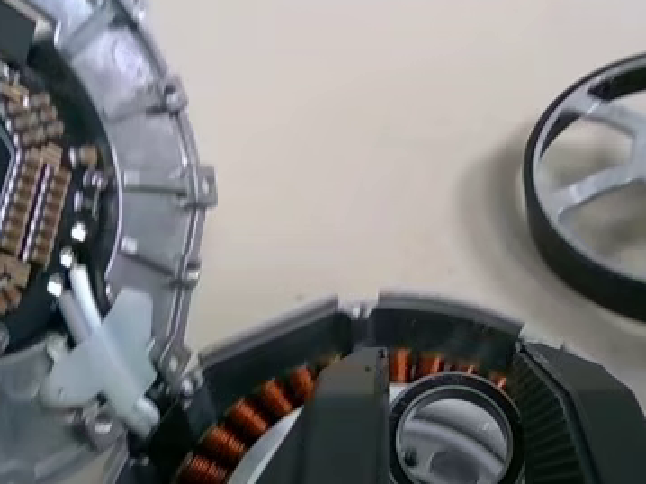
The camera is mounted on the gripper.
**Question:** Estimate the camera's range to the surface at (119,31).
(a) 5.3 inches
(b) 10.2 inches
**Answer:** a

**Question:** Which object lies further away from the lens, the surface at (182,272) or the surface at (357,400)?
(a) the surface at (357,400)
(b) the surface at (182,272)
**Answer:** b

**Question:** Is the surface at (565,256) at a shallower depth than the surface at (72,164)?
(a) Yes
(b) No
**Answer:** b

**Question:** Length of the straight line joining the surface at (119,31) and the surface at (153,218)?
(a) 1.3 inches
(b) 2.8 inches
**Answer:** a

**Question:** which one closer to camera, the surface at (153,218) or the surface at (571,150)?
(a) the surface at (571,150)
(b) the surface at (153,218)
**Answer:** b

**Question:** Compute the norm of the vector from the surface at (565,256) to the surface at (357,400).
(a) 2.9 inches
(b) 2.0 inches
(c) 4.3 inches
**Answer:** c

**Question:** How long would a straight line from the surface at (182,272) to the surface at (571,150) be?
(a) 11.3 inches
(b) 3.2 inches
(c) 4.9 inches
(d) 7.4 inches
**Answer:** c

